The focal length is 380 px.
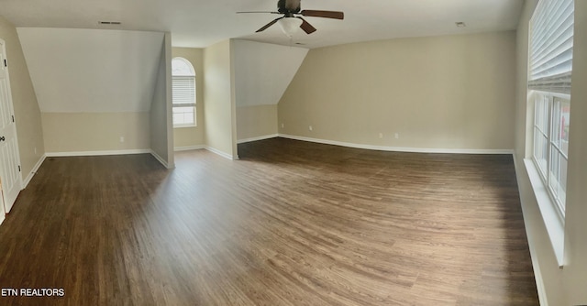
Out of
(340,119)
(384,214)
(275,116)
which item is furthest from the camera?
(275,116)

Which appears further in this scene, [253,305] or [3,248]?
[3,248]

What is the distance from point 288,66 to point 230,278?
7637mm

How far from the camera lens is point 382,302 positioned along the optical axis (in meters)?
2.53

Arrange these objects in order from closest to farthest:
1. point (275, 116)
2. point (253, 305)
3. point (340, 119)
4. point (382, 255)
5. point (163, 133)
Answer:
point (253, 305) < point (382, 255) < point (163, 133) < point (340, 119) < point (275, 116)

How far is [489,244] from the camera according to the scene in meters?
3.43

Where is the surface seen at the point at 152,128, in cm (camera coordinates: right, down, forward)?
(-310, -53, 834)

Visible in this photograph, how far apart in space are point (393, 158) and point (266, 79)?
13.0ft

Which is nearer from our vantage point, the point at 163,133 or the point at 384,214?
the point at 384,214

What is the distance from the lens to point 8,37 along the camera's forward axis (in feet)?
17.8

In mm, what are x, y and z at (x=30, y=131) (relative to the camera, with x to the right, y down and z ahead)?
(-4475, -367, 6461)

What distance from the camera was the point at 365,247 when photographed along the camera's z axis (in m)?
3.45

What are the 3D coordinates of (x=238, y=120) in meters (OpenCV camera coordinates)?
(-1.46, -0.86, 10.01)

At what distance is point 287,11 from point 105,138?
591cm

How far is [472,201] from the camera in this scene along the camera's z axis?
4746 mm

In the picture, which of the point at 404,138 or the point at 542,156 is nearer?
the point at 542,156

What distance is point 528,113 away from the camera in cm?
416

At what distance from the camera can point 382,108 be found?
28.3 ft

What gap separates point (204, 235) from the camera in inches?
149

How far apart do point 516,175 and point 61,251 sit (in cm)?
592

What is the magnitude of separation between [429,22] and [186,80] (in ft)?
18.3

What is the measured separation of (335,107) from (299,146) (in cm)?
132

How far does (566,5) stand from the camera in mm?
2115
